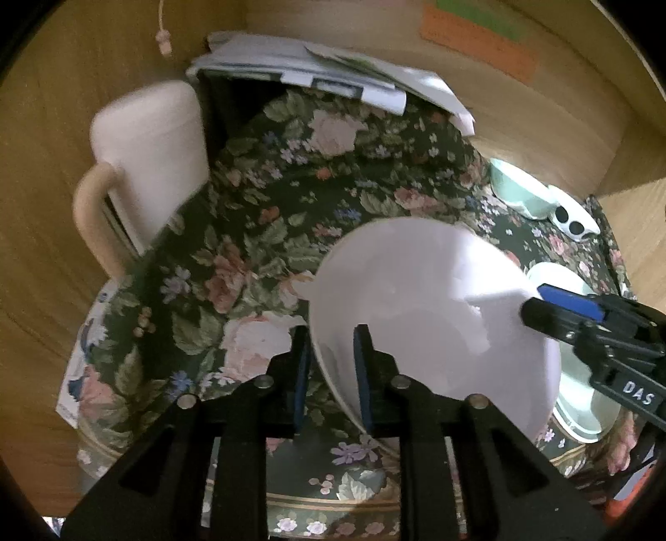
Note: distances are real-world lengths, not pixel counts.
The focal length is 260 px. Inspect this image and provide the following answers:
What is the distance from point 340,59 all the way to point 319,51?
0.130 feet

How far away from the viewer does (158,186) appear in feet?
0.410

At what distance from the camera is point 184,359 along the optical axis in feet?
0.493

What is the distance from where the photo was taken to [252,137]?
0.236 metres

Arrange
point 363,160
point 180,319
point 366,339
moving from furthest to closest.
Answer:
1. point 363,160
2. point 180,319
3. point 366,339

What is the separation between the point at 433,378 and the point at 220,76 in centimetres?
30.1

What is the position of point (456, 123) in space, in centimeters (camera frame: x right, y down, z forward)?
(17.3, -20.1, 28.4)

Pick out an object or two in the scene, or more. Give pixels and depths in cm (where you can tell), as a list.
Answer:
- mint green plate [583, 408]
- pale pink jug [154, 142]: 10.6 cm
- large pale pink plate [437, 316]: 15.8 cm
- floral cloth [291, 208]: 24.2 cm

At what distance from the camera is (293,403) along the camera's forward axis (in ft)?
0.238

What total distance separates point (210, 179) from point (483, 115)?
0.428 meters

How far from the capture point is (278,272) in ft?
0.625

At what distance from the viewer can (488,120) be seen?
0.323 metres

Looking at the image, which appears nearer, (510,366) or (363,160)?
(510,366)

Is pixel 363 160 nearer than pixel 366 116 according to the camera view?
No

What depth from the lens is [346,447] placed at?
120 mm

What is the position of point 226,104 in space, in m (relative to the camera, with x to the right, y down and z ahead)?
(-0.117, -0.180, 0.222)

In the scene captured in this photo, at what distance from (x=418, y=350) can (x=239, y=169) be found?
240 mm

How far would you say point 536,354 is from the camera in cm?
11.5
